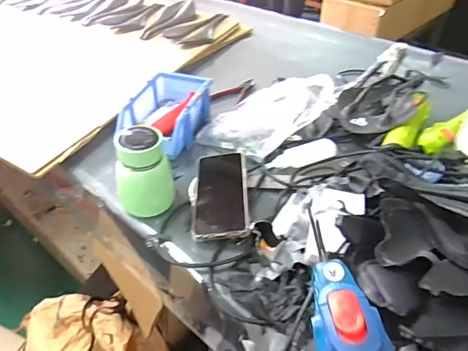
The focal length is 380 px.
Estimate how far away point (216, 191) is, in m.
0.557
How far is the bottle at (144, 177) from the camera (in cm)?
54.6
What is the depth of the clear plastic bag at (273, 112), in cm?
63.0
